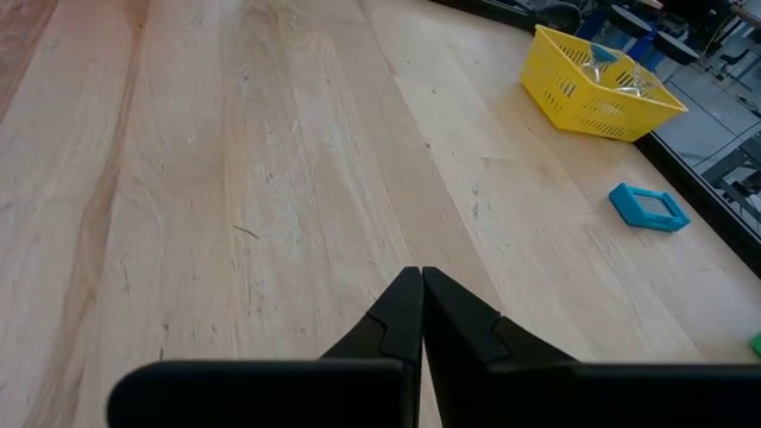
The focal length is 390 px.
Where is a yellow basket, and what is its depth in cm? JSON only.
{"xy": [590, 108], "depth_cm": 36.8}
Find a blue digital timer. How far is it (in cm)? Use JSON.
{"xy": [648, 208], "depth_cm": 32.9}
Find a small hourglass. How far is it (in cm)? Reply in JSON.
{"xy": [603, 57], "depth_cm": 40.1}
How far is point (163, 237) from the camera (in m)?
0.168
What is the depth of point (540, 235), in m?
0.268
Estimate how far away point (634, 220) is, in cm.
31.8
